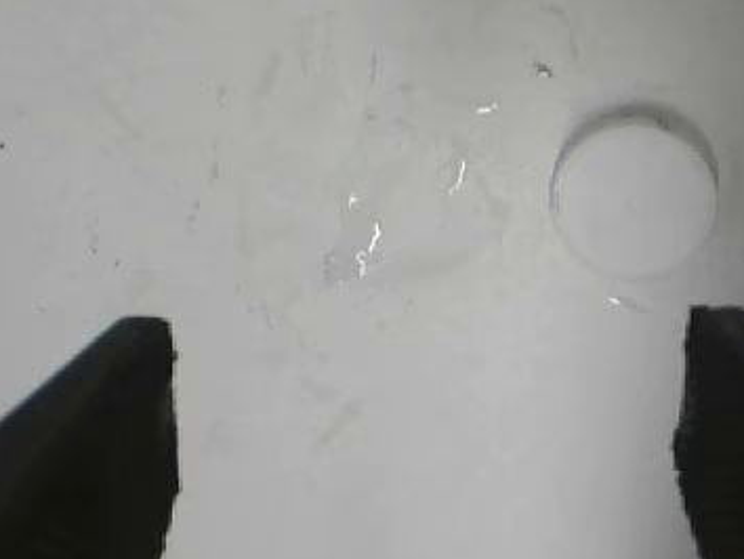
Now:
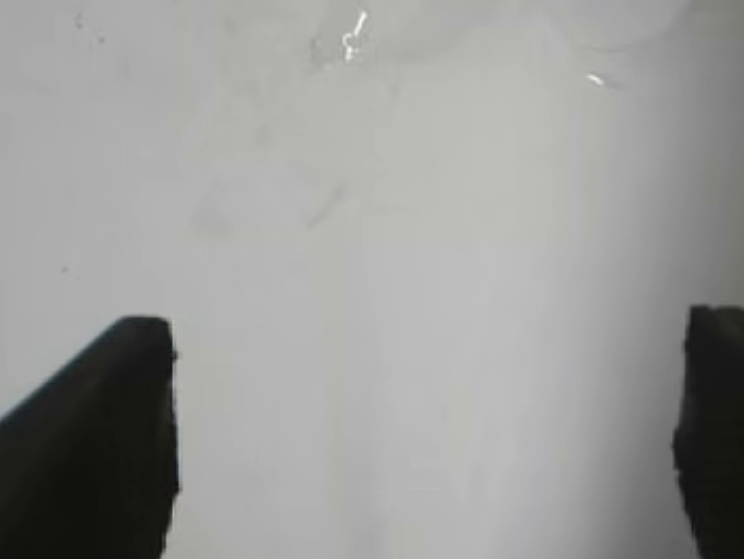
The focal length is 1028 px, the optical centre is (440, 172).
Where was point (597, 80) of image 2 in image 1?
[618, 303]
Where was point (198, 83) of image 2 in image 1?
[211, 298]
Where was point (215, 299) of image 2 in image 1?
[222, 517]
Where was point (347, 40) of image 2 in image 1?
[361, 257]
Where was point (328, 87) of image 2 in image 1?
[342, 305]
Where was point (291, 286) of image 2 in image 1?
[300, 506]
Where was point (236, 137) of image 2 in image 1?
[248, 353]
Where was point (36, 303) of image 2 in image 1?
hidden
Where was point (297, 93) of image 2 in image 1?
[310, 310]
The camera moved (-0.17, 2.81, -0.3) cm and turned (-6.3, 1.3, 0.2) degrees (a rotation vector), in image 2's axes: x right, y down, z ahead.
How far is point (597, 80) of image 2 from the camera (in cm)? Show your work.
In image 1: (618, 303)
Lens distortion: small
With the camera's turn undone = (618, 303) rotated by (6.3, -1.3, -0.2) degrees = (593, 188)
Parallax in y = 188 - 80 = 108 px
Pixels from centre = 188 - 172 = 16 px
Depth = (focal length * move down - pixels from centre * move ahead) / parallax = (1028 * 2.81 - 16 * (-0.3)) / 108 = (2888.68 - (-4.8)) / 108 = 2893.48 / 108 = 26.8 cm
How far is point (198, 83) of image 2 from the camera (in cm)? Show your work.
In image 1: (211, 298)
Lens distortion: small
With the camera's turn undone = (211, 298) rotated by (6.3, -1.3, -0.2) degrees = (188, 186)
Parallax in y = 186 - 83 = 103 px
Pixels from centre = 186 - 172 = 14 px
Depth = (focal length * move down - pixels from centre * move ahead) / parallax = (1028 * 2.81 - 14 * (-0.3)) / 103 = (2888.68 - (-4.2)) / 103 = 2892.88 / 103 = 28.1 cm
